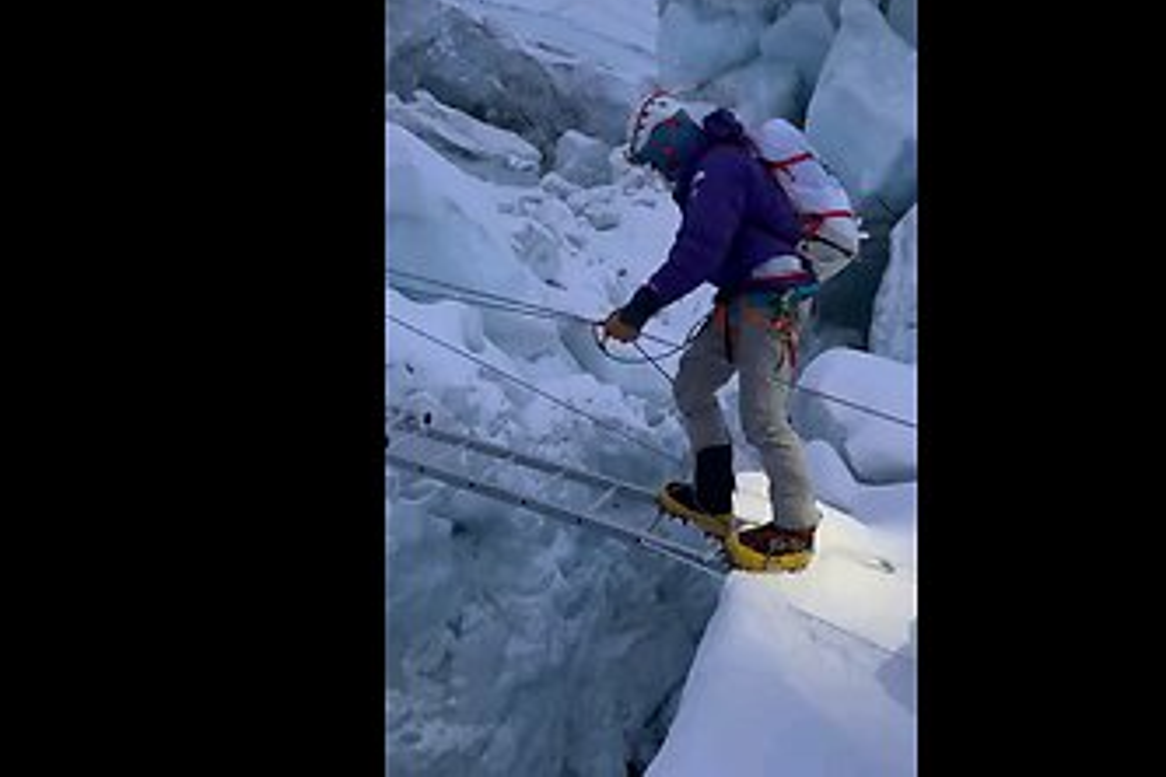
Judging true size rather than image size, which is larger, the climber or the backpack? The climber.
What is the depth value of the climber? 16.1 feet.
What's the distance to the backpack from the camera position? 16.1 feet.
